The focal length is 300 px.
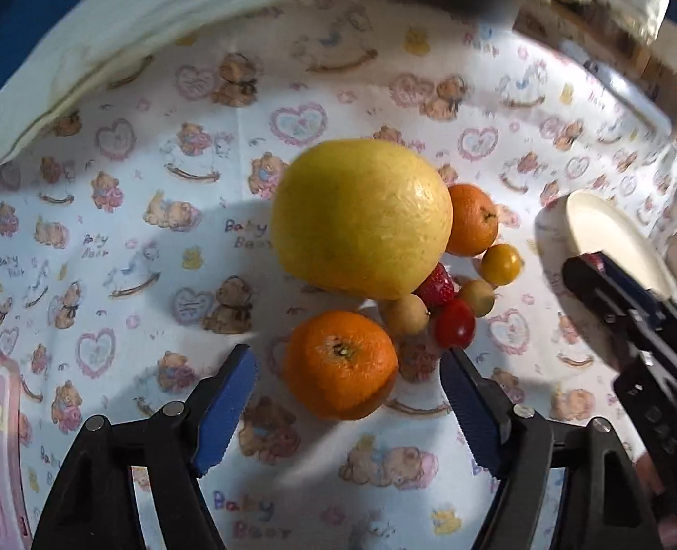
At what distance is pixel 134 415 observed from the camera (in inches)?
4.76

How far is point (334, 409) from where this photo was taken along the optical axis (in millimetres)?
112

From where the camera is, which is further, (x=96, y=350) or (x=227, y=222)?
(x=227, y=222)

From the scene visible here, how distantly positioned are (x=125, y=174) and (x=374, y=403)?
21.9 cm

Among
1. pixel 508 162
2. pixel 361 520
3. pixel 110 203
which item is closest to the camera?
pixel 361 520

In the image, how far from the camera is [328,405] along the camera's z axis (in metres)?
0.111

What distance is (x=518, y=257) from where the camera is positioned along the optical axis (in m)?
0.176

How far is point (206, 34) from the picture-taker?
0.112 metres

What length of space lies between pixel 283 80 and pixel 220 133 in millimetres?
55

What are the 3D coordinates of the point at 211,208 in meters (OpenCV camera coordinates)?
(-0.091, -0.047, 0.198)

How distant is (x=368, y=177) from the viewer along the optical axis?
10.7 cm

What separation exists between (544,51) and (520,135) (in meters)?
0.075

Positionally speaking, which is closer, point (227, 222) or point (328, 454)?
point (328, 454)

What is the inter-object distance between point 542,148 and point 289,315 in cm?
24.1

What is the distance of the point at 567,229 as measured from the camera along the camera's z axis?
7.87 inches

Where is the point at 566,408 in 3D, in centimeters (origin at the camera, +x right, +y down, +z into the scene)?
(14.9, 9.0, 14.0)

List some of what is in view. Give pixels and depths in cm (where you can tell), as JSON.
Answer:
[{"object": "strawberry", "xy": [437, 284], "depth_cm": 15.9}, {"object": "big yellow grapefruit", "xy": [361, 218], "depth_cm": 10.7}, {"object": "red cherry tomato", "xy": [455, 322], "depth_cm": 14.9}, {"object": "plate", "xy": [611, 242]}]

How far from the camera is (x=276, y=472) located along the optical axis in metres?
0.118
